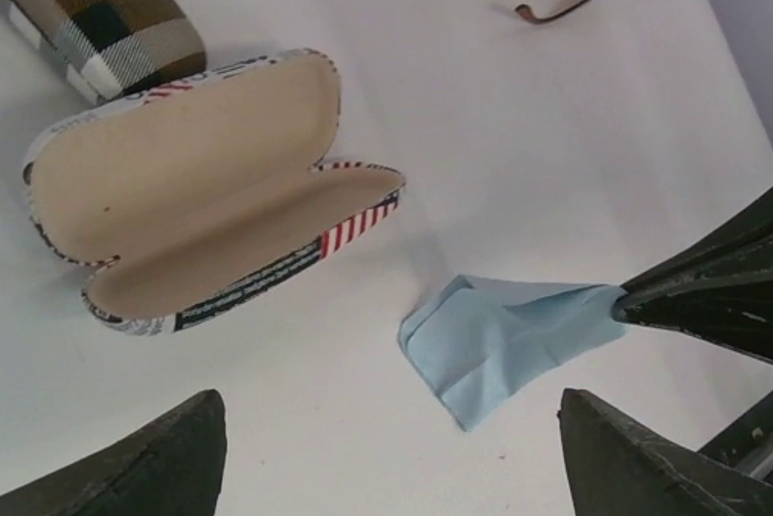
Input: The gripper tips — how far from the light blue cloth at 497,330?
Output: roughly 200 mm
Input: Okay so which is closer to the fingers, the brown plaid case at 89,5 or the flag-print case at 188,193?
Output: the flag-print case
